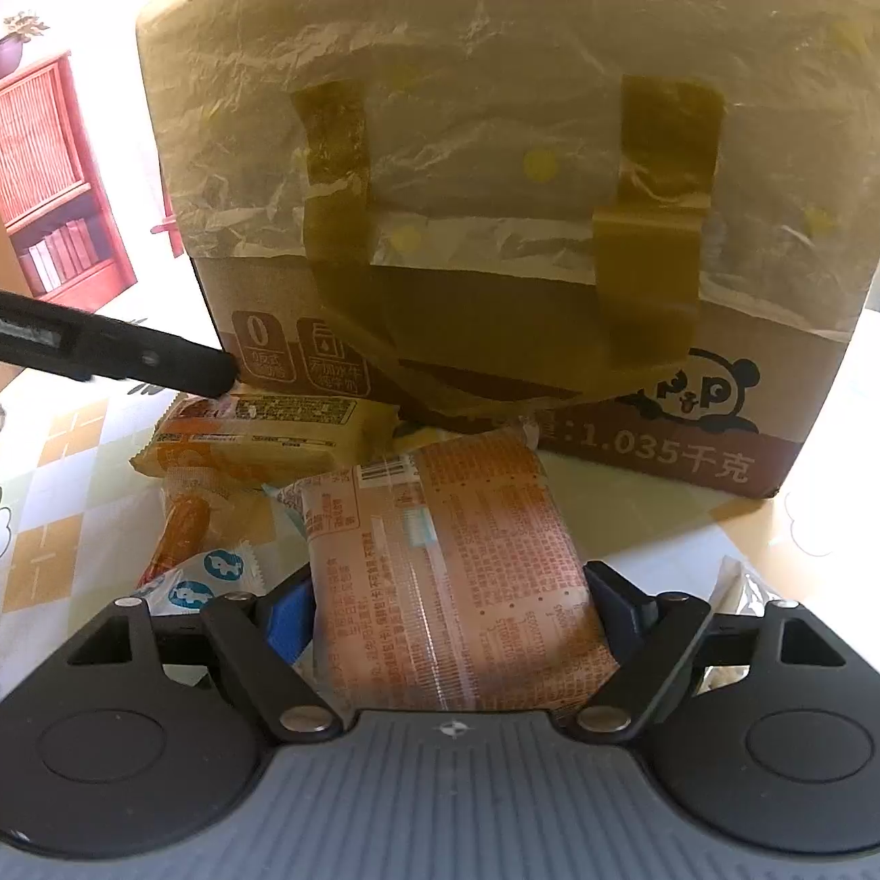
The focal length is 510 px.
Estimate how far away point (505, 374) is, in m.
0.19
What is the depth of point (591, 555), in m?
0.17
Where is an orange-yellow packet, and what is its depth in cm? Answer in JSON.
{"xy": [262, 434], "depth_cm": 20.0}
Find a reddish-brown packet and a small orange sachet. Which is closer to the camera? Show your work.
Reddish-brown packet: pixel (451, 576), depth ≈ 13.2 cm
Small orange sachet: pixel (184, 525), depth ≈ 18.6 cm
Comparison: 13.2 < 18.6
Answer: reddish-brown packet
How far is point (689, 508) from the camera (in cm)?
18.5
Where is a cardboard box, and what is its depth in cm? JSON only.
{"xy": [797, 380], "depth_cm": 14.1}
